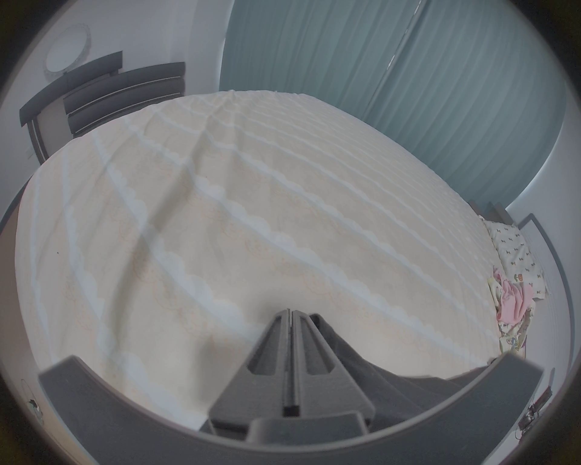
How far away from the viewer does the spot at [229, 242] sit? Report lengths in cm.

13.1 cm.

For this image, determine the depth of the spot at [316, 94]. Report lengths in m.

1.136 m.

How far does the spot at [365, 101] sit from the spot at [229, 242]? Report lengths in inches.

59.9 in.

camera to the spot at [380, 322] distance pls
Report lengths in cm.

12.4 cm.

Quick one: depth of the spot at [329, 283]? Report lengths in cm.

13.5 cm.

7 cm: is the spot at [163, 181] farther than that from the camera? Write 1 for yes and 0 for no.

1

